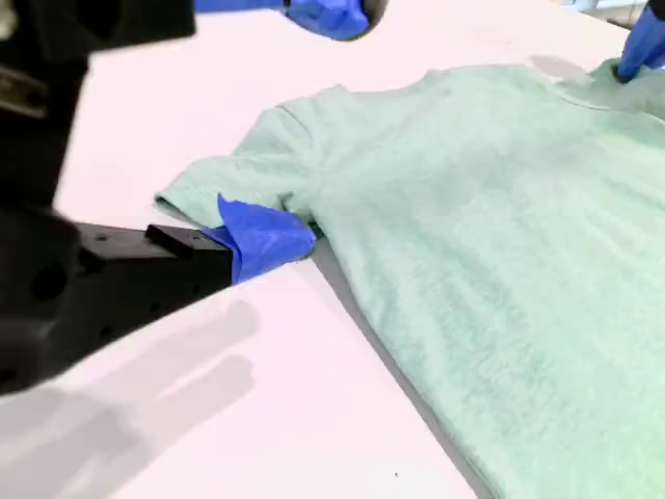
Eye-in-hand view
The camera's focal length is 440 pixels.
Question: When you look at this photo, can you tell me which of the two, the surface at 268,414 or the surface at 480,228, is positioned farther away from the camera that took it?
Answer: the surface at 480,228

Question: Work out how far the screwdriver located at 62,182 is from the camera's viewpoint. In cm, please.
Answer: not visible

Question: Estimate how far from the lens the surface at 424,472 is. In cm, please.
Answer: 11.4 cm

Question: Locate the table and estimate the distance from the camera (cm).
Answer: 208,415, 12.0 cm

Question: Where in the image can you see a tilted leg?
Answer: no tilted leg in this image

